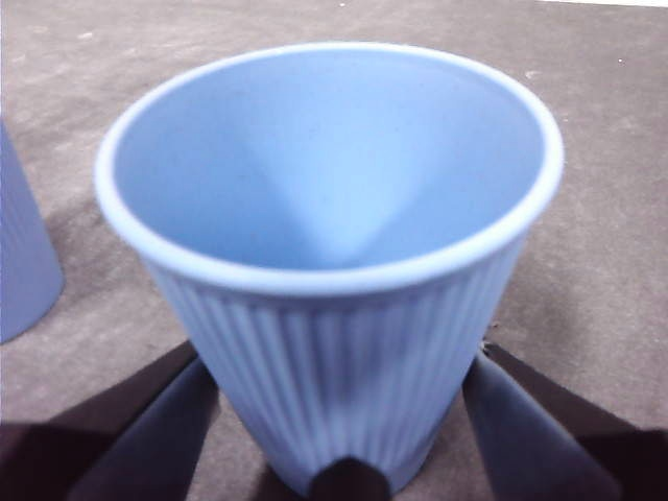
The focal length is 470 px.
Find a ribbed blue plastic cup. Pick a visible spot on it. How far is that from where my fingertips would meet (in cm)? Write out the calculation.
Where the fingertips would meet: pixel (341, 339), depth ≈ 13.4 cm
Ribbed blue plastic cup: pixel (335, 291), depth ≈ 6.0 cm
Ahead = object depth - fingertip depth = 6.0 - 13.4 = -7.4 cm
Right of the fingertips ≈ -0.1 cm
Down from the fingertips ≈ -2.0 cm
Total distance = √(ahead² + right² + down²) = √((-7.4)² + (-0.1)² + (-2.0)²) = 7.7 cm
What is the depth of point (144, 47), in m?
0.432
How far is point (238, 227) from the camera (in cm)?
12.3
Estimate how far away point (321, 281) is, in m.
0.060
